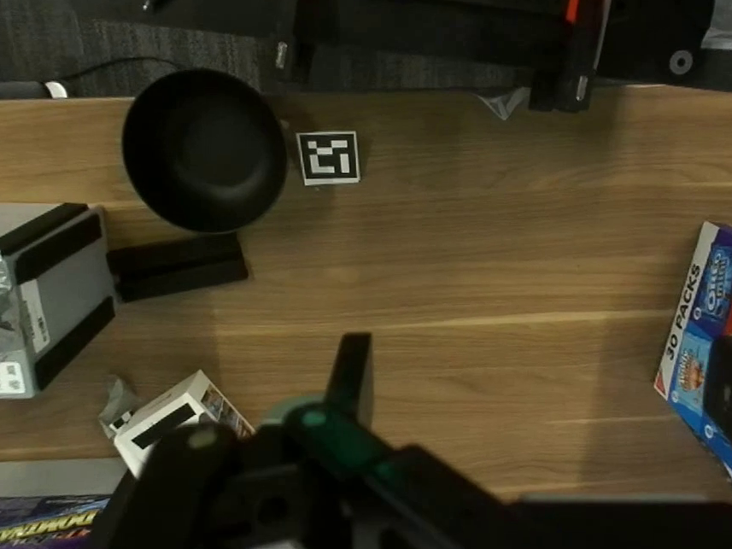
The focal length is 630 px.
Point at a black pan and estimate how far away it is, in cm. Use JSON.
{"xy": [204, 151], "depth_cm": 72.0}
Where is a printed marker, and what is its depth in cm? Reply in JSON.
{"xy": [330, 159], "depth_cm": 71.8}
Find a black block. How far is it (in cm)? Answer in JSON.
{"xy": [178, 267], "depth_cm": 76.5}
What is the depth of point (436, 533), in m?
0.080
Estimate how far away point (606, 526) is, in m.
0.090
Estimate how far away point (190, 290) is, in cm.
77.8
